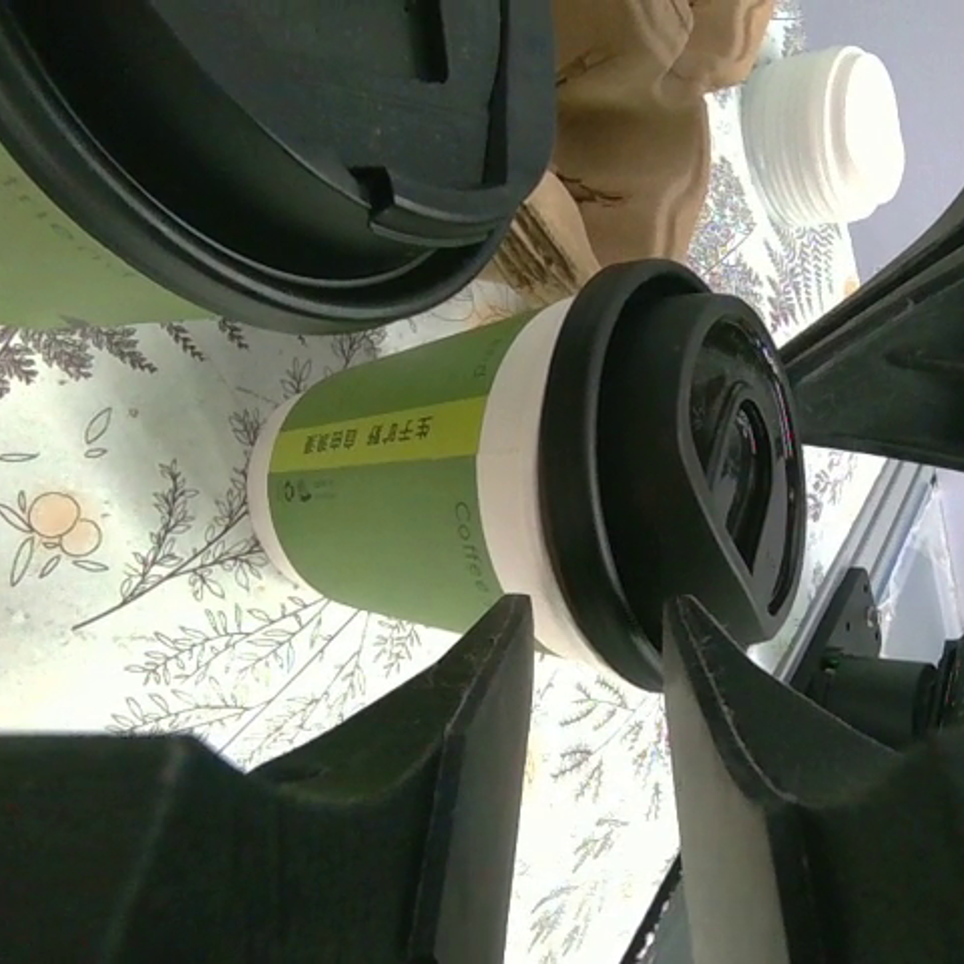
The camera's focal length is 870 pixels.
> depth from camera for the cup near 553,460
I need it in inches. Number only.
6.1
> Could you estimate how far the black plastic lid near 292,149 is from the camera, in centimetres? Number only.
9.2
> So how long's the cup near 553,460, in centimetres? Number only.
11.8
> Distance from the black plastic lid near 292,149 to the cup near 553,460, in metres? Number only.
0.073
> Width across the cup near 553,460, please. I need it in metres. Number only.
0.077
